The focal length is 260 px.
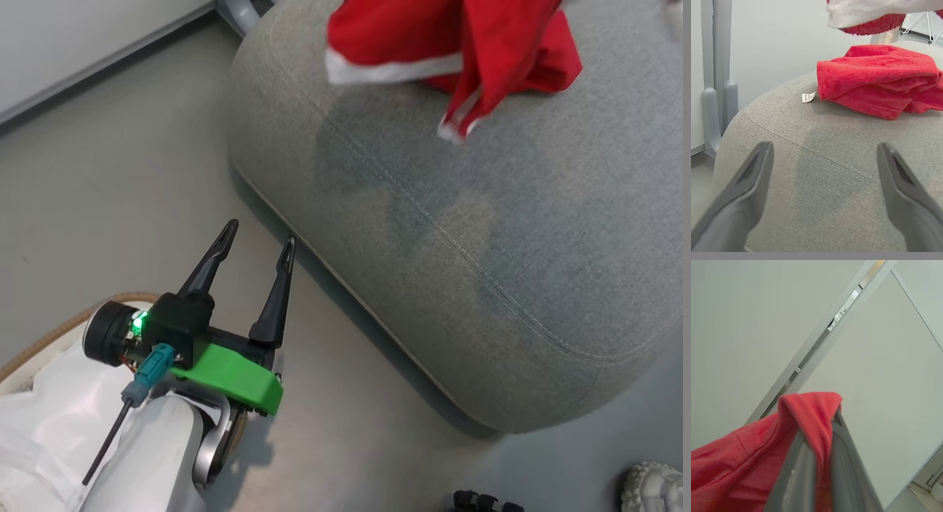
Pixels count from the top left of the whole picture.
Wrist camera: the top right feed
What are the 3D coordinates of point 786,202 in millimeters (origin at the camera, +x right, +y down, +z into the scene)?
(-38, 100, 336)

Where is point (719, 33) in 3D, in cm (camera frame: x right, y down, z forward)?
(-22.2, -21.2, 60.2)

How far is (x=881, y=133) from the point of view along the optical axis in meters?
0.354

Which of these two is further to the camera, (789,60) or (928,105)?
(789,60)

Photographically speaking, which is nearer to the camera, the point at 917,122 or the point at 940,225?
the point at 940,225

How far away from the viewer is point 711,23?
0.575 m

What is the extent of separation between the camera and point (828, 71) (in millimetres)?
353

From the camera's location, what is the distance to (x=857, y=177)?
0.309 meters

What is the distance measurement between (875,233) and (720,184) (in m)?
0.245

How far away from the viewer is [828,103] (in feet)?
1.300

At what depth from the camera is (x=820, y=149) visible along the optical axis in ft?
1.096

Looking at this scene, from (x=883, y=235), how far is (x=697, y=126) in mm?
534

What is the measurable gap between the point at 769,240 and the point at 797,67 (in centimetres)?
67.4

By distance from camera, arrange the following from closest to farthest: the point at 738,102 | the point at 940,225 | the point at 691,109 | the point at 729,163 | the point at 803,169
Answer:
the point at 940,225
the point at 803,169
the point at 729,163
the point at 691,109
the point at 738,102

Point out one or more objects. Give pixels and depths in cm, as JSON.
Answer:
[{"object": "folded garment", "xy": [883, 81], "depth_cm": 34.4}]

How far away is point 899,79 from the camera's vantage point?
0.357m

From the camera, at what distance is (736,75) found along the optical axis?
69.5cm

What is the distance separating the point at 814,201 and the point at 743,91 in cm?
51.1
